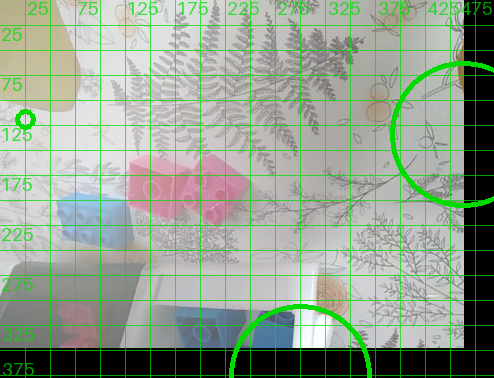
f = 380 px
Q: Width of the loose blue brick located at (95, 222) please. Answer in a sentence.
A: The true width of the loose blue brick located at (95, 222) is 0.035 m.
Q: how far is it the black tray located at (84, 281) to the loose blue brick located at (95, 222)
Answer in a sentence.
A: Between the black tray located at (84, 281) and the loose blue brick located at (95, 222), the distance is 0.045 m.
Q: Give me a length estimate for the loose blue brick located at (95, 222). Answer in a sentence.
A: The estimated length of the loose blue brick located at (95, 222) is 0.051 m.
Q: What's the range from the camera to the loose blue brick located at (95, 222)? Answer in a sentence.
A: The distance from the camera to the loose blue brick located at (95, 222) is 0.265 m.
